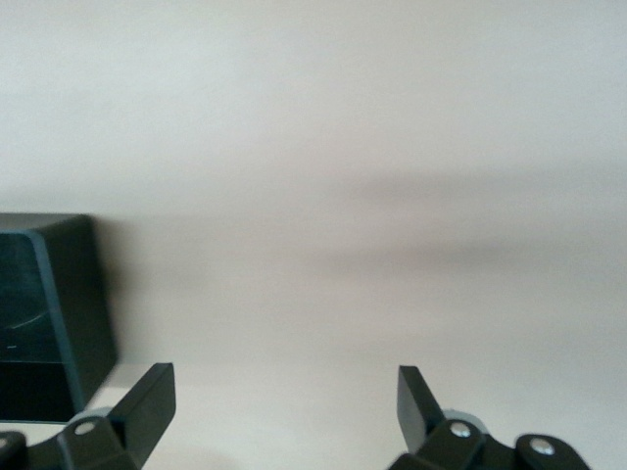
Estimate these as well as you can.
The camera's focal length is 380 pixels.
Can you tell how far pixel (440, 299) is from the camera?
About 48.5 cm from the camera.
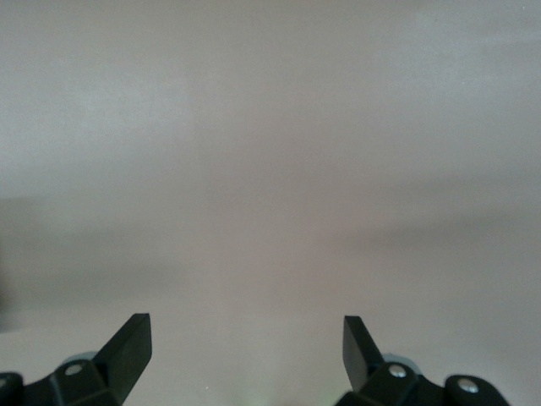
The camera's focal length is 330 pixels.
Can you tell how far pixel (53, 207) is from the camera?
About 57.0 cm from the camera.
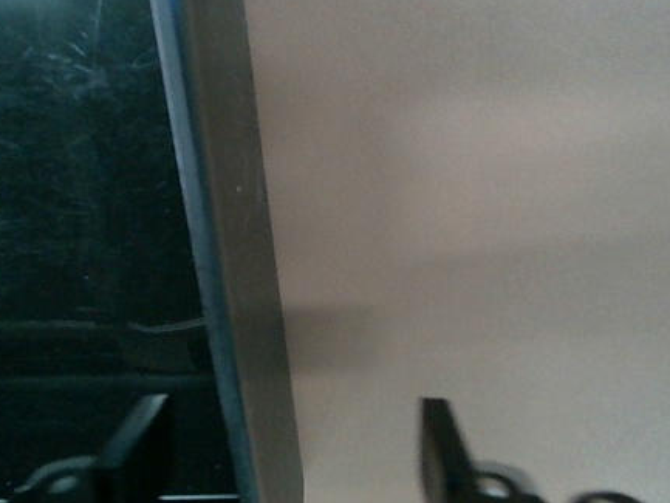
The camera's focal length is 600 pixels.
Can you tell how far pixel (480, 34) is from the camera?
About 17.9 cm from the camera.
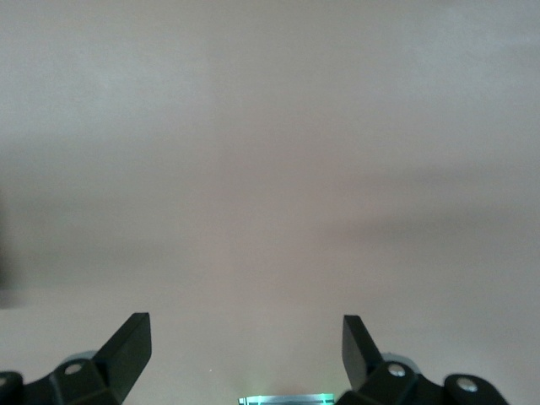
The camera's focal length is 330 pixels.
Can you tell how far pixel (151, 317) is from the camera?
About 62.6 cm from the camera.
